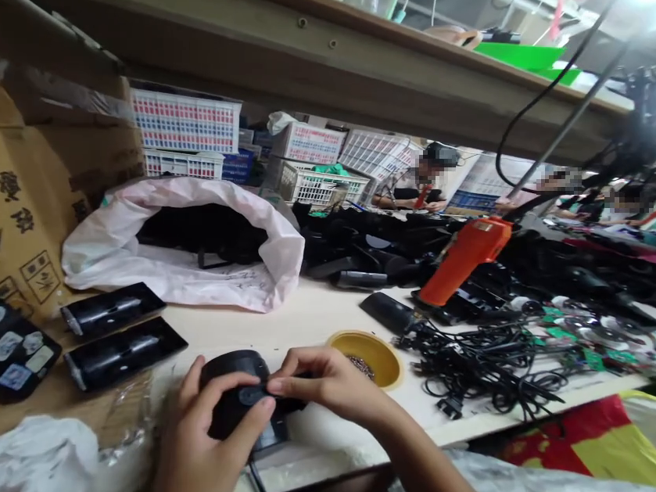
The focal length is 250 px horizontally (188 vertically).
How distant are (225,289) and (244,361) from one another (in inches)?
9.50

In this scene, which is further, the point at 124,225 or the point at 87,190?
the point at 87,190

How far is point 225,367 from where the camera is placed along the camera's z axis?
0.253 metres

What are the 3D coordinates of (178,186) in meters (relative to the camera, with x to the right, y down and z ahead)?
(-0.233, -0.125, 0.350)

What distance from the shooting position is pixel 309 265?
624 mm

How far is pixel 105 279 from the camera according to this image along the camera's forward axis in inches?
13.95

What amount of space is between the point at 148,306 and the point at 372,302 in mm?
422

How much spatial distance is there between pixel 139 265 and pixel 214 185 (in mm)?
237

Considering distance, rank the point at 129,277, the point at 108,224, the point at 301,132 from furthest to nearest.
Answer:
the point at 301,132, the point at 129,277, the point at 108,224

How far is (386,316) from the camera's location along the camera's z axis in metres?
0.513

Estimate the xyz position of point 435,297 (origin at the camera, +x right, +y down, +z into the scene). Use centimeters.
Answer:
(14.3, 9.2, 37.0)

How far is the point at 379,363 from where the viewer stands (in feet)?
1.275

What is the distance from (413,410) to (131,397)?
1.173 feet

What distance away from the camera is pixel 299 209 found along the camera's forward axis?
988 millimetres

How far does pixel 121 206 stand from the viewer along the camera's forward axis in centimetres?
32.2

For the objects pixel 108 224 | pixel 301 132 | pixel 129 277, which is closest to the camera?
pixel 108 224

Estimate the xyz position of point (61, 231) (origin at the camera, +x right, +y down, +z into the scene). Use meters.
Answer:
(-0.408, -0.030, 0.317)

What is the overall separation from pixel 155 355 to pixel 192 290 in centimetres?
13.7

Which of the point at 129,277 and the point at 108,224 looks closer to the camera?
the point at 108,224

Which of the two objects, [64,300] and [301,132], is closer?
[64,300]

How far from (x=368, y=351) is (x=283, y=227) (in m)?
0.293

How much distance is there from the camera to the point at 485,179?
2712mm

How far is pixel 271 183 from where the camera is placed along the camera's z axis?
2.765 meters
